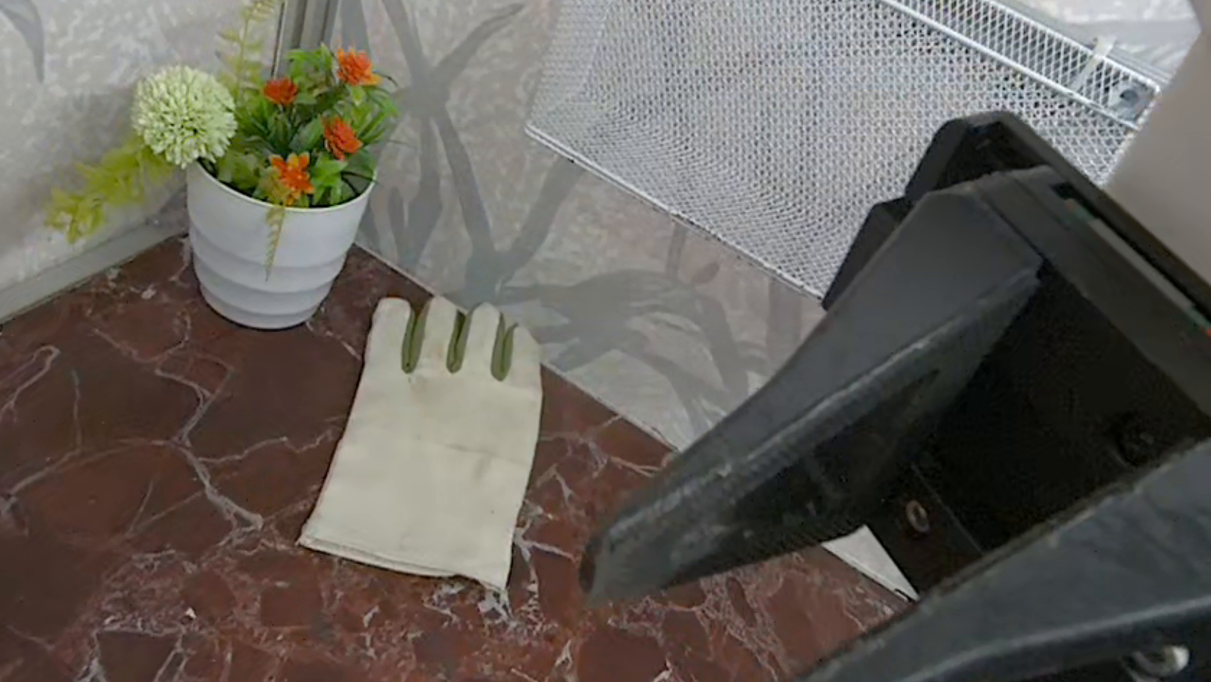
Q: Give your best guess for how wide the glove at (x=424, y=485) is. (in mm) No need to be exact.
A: 130
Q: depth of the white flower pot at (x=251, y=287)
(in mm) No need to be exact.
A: 689
